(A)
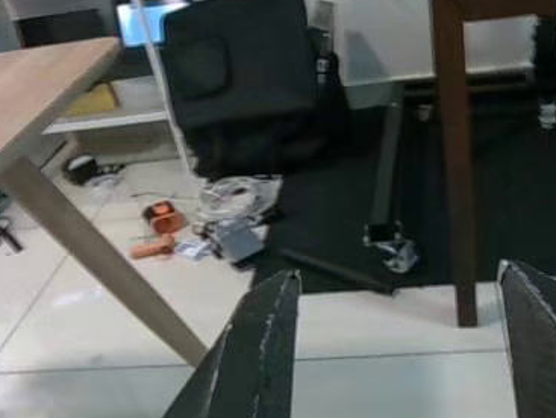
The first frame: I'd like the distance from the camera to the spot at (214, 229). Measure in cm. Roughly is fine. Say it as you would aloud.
one hundred fifty-two centimetres
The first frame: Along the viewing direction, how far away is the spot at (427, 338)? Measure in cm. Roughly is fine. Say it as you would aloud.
one hundred ten centimetres
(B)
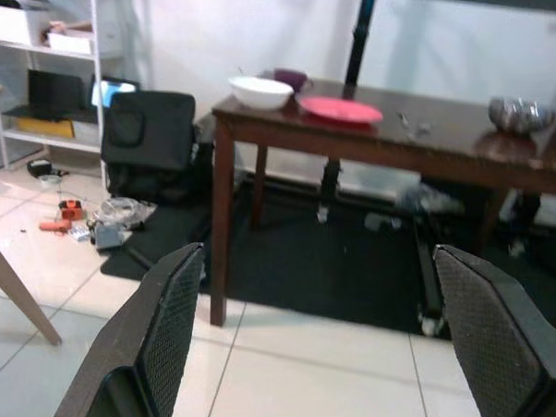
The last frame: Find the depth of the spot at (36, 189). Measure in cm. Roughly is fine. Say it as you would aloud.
one hundred seventy-one centimetres
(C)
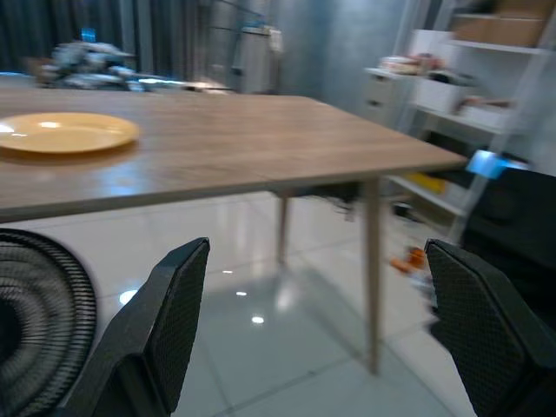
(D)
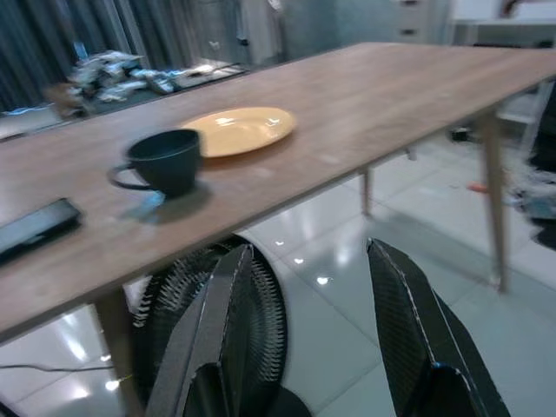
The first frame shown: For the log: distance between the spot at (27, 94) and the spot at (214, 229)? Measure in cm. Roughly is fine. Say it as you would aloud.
ninety centimetres
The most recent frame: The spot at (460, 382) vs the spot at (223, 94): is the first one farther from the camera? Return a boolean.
false
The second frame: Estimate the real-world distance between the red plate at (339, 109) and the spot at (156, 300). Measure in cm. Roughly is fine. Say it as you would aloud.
ninety-one centimetres
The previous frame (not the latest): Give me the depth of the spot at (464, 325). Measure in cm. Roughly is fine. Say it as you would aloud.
nine centimetres
